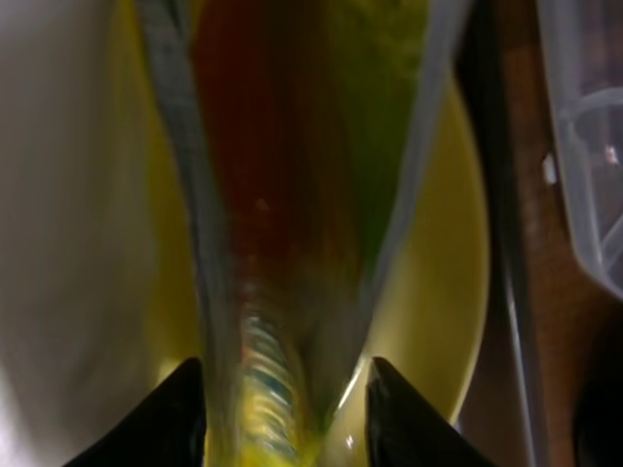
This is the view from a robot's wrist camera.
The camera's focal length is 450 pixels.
Give me the range from the camera to point column 130, row 193.
8.9 cm.

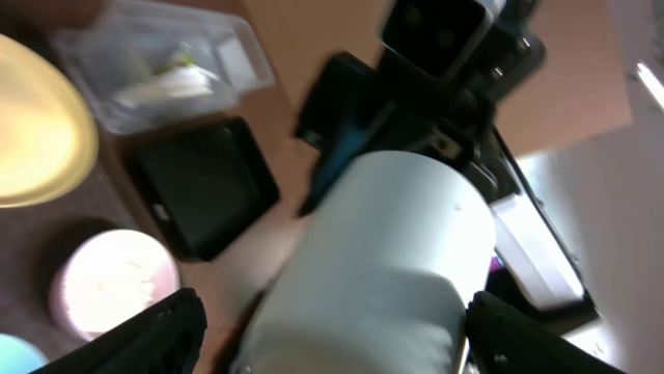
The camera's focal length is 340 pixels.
Give me the range from the camera to point column 156, row 194.
44.4 cm.

